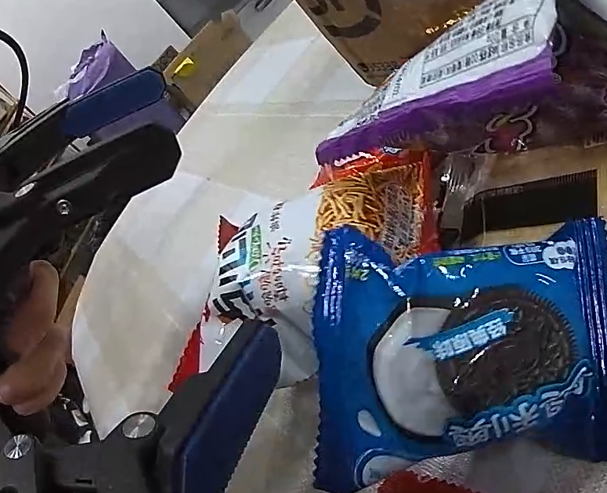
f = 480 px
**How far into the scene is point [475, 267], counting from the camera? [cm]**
11.0

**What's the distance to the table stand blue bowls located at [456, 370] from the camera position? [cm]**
Can't see any table stand blue bowls

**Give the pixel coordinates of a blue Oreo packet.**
[467, 357]

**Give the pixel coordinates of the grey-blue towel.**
Not visible

